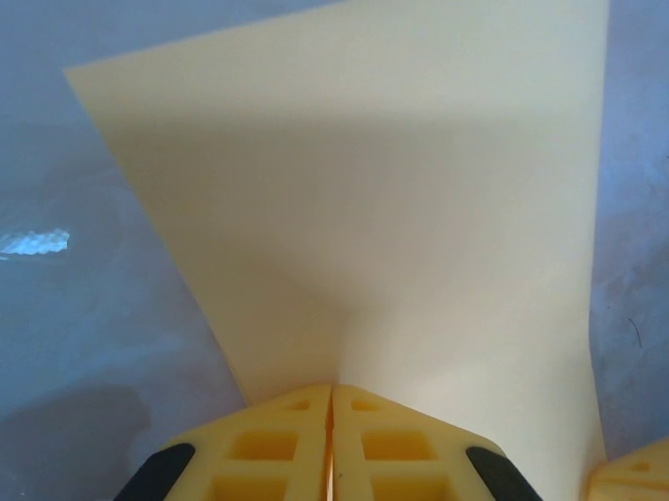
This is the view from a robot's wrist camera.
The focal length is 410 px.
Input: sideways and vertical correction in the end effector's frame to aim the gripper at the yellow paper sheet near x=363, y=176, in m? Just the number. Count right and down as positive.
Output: [0.007, -0.048]
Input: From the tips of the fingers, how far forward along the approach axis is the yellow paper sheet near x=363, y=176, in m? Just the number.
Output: 0.017
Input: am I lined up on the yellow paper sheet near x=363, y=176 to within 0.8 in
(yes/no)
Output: No.
